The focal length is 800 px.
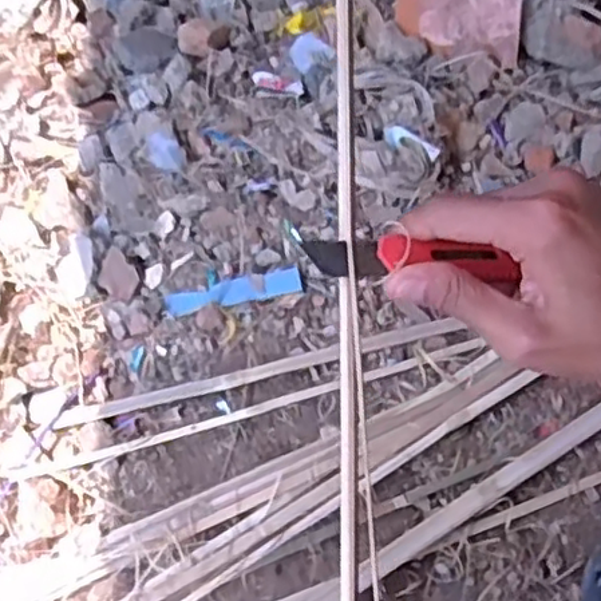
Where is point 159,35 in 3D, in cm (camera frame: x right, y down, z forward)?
(-22.1, -42.1, 135.1)

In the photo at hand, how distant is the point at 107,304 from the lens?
3.791ft

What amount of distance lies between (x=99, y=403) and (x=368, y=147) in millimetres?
516

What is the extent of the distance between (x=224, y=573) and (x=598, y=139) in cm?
79.4

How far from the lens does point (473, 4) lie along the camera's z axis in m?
1.237

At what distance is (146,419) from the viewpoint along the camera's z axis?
3.498 feet

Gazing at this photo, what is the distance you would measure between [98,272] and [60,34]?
507 millimetres

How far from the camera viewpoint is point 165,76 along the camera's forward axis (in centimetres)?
130.5

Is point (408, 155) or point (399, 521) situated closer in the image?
point (399, 521)

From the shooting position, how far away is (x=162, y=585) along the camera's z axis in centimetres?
91.4

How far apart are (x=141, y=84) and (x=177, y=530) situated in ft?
2.363

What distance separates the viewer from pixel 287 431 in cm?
104.0

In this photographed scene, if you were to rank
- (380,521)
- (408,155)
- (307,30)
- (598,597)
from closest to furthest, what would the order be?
(598,597) < (380,521) < (408,155) < (307,30)

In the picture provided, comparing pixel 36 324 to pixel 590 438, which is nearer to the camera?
pixel 590 438

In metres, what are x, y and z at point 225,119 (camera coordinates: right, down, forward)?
(-0.110, -0.270, 1.252)

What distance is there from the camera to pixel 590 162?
1159mm

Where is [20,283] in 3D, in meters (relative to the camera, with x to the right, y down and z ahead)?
(-0.400, -0.022, 1.196)

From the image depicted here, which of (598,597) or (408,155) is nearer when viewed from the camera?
(598,597)

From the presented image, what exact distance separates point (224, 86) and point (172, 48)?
12.2 cm

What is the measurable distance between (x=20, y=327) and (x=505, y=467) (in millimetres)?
687

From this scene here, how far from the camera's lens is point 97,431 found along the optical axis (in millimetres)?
1057

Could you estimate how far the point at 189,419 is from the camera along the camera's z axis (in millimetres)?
1072

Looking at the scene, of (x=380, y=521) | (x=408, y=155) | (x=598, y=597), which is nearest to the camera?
(x=598, y=597)
